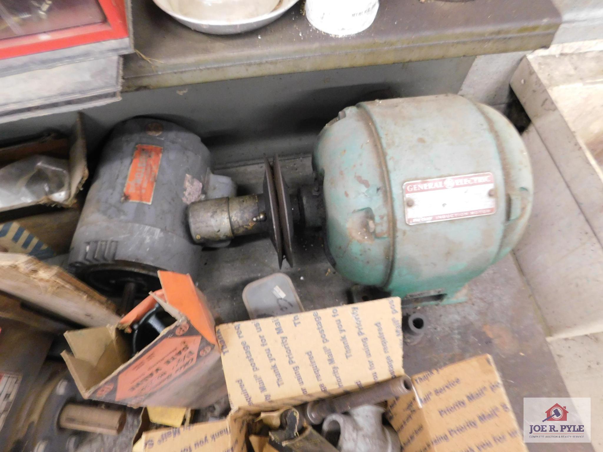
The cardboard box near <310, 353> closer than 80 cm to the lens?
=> yes
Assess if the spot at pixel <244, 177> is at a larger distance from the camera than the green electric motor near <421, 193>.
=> yes
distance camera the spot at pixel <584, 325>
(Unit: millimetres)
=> Close to 651 mm.
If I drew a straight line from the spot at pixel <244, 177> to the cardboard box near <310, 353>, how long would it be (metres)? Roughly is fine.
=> It's about 0.44 m.
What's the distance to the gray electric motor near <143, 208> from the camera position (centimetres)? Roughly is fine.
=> About 58 cm from the camera.
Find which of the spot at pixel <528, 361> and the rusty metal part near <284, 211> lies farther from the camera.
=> The spot at pixel <528, 361> is the farther one.
